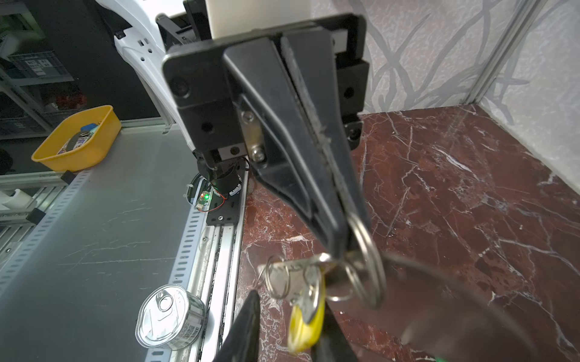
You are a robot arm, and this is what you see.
**Question:** How far is the yellow tag laterally from where the fingertips are? Tell me briefly.
**Answer:** Approximately 0.8 centimeters right.

